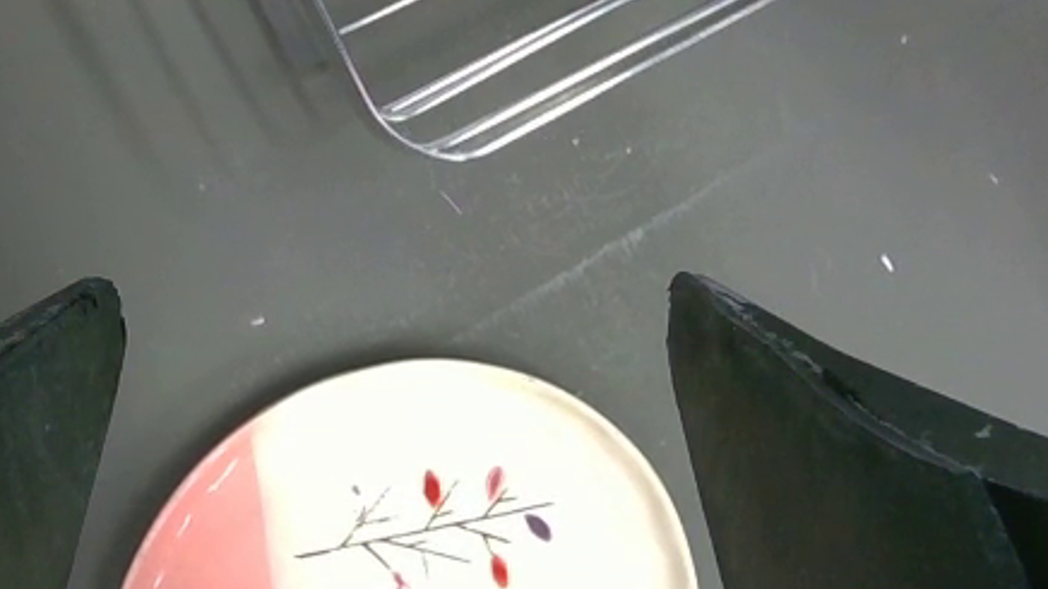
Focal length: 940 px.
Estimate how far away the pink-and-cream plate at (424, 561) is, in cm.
33.2
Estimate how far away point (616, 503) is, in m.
0.337
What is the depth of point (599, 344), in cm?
34.4
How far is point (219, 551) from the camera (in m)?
0.306
